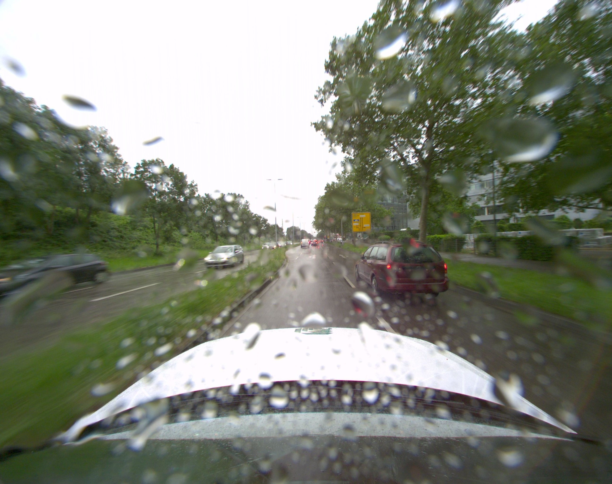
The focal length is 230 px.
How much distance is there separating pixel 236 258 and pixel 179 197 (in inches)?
655

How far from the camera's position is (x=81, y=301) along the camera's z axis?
22.5 ft

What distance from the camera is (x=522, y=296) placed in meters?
5.26

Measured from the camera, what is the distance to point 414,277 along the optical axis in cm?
499

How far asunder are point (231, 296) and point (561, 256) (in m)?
17.7

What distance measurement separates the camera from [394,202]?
30587 millimetres

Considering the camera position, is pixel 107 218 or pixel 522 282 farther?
pixel 107 218

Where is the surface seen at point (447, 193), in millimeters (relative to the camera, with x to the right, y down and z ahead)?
(10029, -3370, 16760)

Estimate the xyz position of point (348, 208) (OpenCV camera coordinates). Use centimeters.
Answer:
(612, -510, 3648)

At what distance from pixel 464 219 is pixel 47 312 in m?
45.3

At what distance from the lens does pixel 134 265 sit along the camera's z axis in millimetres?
16897

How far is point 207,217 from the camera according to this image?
1507 inches

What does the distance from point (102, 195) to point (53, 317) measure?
27.3 m

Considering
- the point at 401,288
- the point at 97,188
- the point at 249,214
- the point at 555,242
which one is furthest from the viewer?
the point at 249,214

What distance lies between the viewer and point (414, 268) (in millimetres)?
5002

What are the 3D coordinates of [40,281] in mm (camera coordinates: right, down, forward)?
(-10150, 1495, 8598)

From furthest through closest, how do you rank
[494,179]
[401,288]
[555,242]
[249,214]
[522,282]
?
[249,214], [494,179], [555,242], [522,282], [401,288]

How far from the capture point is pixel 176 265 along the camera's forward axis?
816 inches

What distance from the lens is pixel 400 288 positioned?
5046mm

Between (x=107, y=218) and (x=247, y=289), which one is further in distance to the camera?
(x=107, y=218)

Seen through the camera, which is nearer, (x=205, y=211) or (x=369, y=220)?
(x=369, y=220)

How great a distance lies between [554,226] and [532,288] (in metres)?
40.3

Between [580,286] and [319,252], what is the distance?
2748cm
